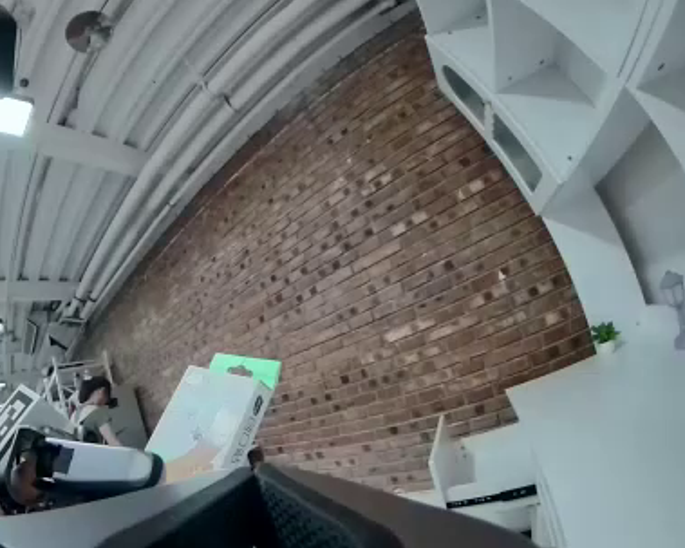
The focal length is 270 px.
What distance is the box seen at [214, 407] from the camera at in metres? Reply in plain English.
About 0.15 meters from the camera.
What distance is the surface at [311, 223] from the camera at in metres? Reply in plain English.
About 1.45 meters from the camera.
What distance is the surface at [416, 433] from the camera at in metres? Reply in plain English.
About 1.12 meters from the camera.
What distance is the surface at [17, 295] from the camera at in metres? Reply in plain English.
About 1.60 meters from the camera.
What distance is the surface at [277, 440] from the camera at in metres? Reply in plain English.
About 1.37 meters from the camera.
